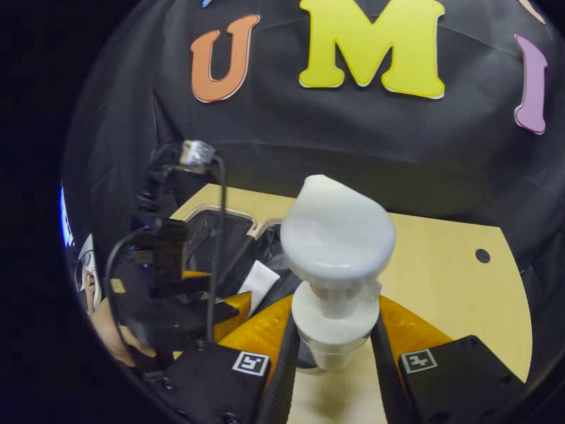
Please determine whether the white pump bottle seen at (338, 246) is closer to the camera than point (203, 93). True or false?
true
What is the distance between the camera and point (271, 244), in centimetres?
approx. 54.1 cm
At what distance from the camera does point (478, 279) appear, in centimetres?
approx. 38.9 cm
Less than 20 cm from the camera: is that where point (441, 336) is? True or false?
true
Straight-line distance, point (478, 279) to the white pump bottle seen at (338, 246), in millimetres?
approx. 560 mm
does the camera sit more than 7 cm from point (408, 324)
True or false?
true
